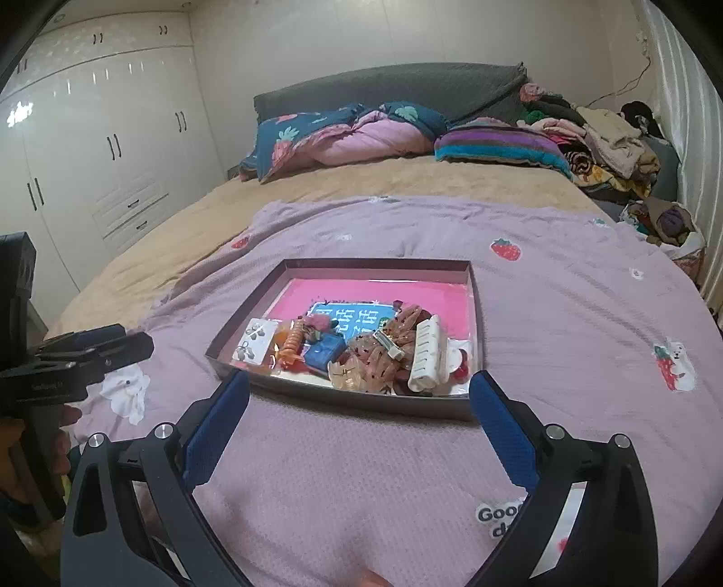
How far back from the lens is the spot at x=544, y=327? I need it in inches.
11.4

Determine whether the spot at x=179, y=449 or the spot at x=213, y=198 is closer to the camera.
spot at x=179, y=449

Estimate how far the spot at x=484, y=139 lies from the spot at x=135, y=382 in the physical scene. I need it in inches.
53.3

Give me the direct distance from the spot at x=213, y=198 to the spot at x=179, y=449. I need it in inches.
60.4

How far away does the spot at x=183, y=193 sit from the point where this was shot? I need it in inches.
83.0

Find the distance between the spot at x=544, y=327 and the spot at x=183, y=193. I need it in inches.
110.4

